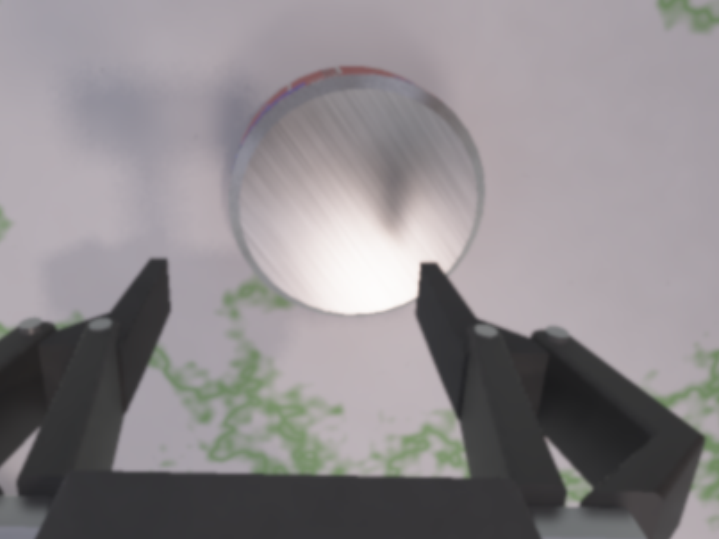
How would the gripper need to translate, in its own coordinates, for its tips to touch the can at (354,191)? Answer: 1.9 centimeters right / 2.1 centimeters up / 2.5 centimeters forward
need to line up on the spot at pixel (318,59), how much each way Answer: 0.9 centimeters right / 6.0 centimeters up
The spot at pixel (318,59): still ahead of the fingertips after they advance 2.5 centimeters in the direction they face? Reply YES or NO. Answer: YES
